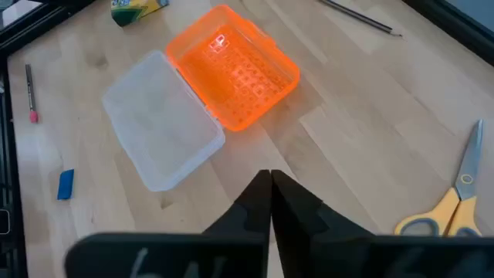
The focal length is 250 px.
Q1. teleop check: sideways distance from claw to the yellow-handled scissors (cm)?
A1. right: 20.9

Q2. Tell me the along-axis distance from the gripper's tips to the yellow-handled scissors. I need it in cm. Just the number.
A2. 12.4

